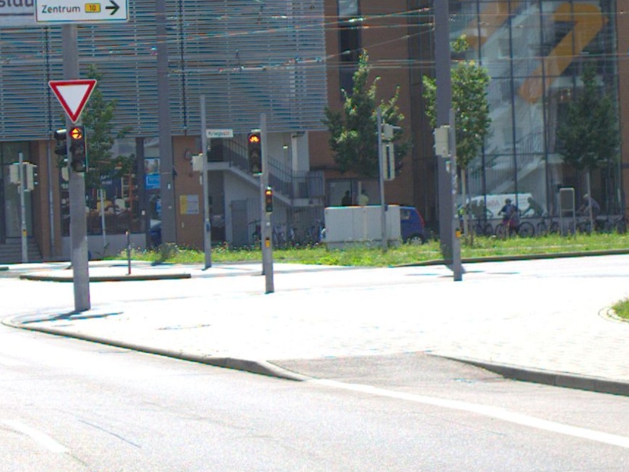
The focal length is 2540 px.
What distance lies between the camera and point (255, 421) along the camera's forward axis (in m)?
19.9

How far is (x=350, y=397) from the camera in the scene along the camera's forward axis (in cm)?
2272

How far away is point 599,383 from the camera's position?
76.0ft

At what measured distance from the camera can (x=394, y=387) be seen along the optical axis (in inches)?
951

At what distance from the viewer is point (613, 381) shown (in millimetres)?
22800

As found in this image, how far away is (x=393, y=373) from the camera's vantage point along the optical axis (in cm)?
2571

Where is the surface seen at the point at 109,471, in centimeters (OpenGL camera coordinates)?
(-129, -147, -1589)

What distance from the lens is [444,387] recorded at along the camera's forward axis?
2397cm

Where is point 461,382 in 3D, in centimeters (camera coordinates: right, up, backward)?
(143, -142, -2482)

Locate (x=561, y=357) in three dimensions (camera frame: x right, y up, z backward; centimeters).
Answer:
(249, -122, -2583)

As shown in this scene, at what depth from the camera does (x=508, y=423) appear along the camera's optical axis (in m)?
19.5

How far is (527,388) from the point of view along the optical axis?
77.6ft
